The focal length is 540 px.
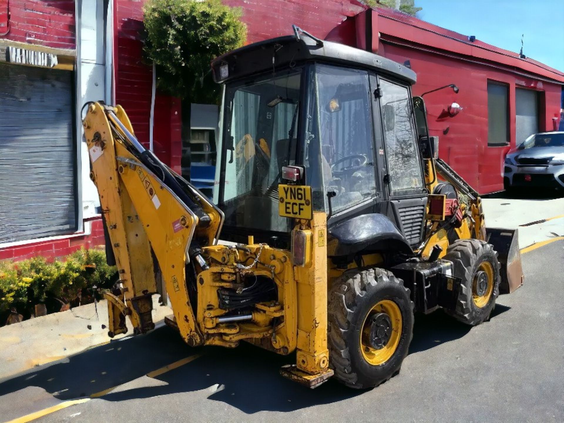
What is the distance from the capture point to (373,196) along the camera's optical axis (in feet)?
15.0

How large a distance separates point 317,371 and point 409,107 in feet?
8.98

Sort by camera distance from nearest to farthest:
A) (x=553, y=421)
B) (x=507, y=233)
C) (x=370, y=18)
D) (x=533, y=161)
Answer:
(x=553, y=421), (x=507, y=233), (x=370, y=18), (x=533, y=161)

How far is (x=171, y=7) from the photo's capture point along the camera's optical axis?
841 centimetres

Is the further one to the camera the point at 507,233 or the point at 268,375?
the point at 507,233

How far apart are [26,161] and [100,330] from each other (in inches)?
124

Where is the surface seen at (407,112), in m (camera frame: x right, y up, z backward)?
(1.21, 0.95, -5.19)

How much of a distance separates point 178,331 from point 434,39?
38.1 feet

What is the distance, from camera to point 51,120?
791cm

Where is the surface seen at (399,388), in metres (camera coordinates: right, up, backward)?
(0.92, -1.39, -4.25)

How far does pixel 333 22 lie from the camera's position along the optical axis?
38.7 ft

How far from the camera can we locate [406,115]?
518 centimetres

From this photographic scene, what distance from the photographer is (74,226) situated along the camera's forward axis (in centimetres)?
824

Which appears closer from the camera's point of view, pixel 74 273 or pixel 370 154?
pixel 370 154

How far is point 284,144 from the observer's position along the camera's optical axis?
4.36m

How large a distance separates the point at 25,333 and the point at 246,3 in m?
7.15

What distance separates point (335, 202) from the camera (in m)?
4.26

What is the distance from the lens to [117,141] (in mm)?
4324

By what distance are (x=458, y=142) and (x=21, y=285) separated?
12.8 meters

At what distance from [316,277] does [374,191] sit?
3.93 feet

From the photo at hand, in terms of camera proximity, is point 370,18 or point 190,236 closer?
point 190,236

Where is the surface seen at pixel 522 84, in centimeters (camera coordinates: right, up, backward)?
(857, 452, -1919)

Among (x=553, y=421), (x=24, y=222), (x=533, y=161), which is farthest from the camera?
(x=533, y=161)
